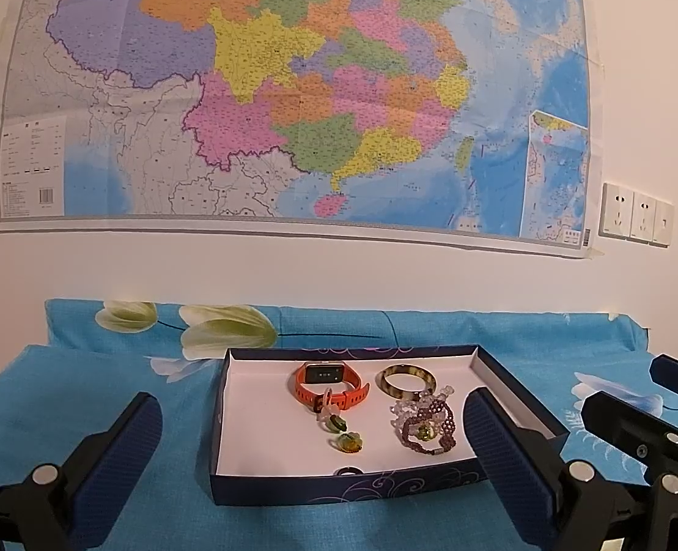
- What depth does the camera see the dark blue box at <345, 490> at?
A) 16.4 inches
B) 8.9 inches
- B
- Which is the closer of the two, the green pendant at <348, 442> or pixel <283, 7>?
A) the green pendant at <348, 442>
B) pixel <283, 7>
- A
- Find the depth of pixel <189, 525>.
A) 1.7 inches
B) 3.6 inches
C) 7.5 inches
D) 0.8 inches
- C
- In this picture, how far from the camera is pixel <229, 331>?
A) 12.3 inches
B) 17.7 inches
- B
